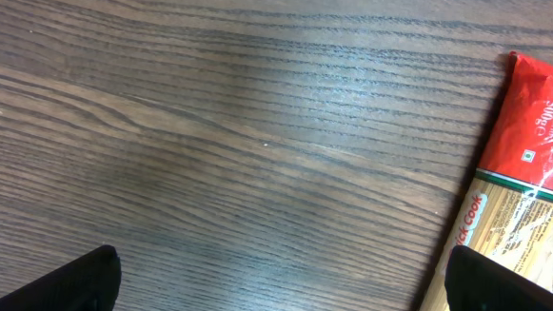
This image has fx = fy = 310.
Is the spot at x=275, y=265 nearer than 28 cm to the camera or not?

Yes.

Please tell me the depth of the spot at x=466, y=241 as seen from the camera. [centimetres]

17.5

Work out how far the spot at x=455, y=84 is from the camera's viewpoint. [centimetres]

17.6

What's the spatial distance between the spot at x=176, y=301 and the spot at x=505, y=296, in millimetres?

176

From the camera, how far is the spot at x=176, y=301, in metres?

0.189

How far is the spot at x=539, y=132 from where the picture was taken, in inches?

6.4

